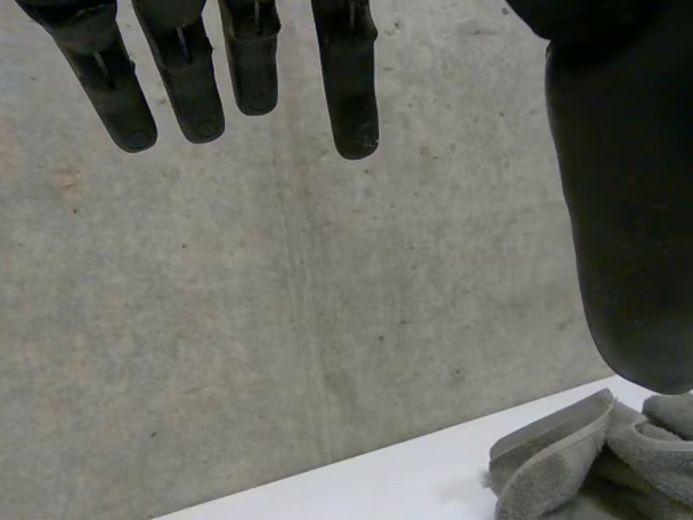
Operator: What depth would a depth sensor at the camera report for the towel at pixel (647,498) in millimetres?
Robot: Approximately 441 mm.
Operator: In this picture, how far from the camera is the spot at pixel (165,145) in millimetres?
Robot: Somewhere near 618 mm.
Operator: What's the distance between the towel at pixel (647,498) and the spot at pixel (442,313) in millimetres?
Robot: Estimated: 357 mm.
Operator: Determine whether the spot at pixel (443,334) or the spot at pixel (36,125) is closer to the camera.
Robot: The closer one is the spot at pixel (36,125).
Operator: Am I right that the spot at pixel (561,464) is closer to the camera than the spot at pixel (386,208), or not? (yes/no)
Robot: yes
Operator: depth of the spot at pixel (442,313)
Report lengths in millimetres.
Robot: Somewhere near 748 mm.
